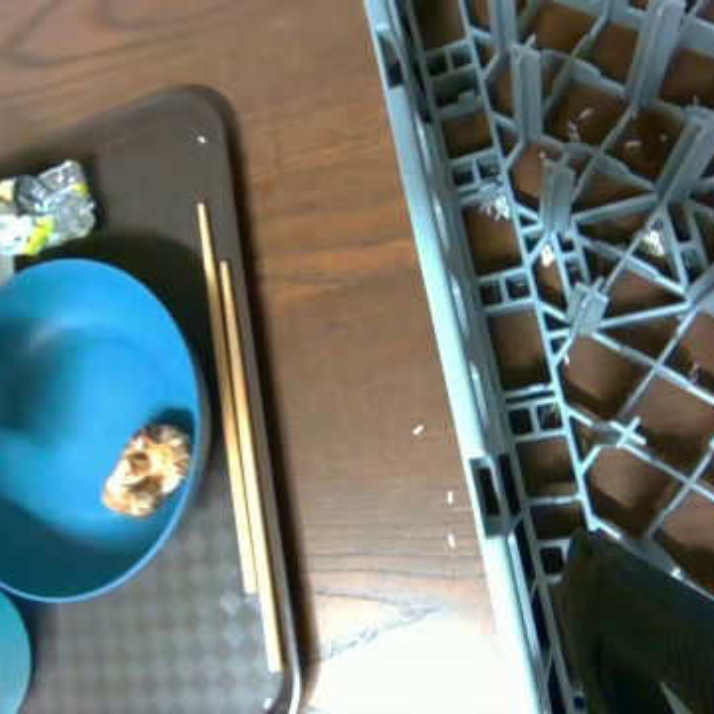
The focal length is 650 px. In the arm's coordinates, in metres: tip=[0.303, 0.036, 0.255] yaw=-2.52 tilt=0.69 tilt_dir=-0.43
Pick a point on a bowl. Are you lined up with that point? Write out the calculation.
Bowl: at (70, 367)
Spot straight below the gripper: (471, 496)
Offset right in the picture ≈ -0.257 m
Offset up in the picture ≈ 0.077 m
Picture right, in the arm's axes = (cos(yaw), sin(yaw)) = (cos(-2.52), sin(-2.52)) = (-0.813, -0.582)
Picture up, in the arm's axes = (-sin(yaw), cos(yaw)) = (0.582, -0.813)
Move = offset right × picture right + offset up × picture up = -0.257 × (-0.813, -0.582) + 0.077 × (0.582, -0.813) = (0.254, 0.087) m
New position = tip + move = (0.303, 0.036) + (0.254, 0.087) = (0.557, 0.123) m
Length of the move = √(0.254² + 0.087²) = 0.268 m
Lined up (within 0.02 m)? 0.268 ≥ 0.02, so no
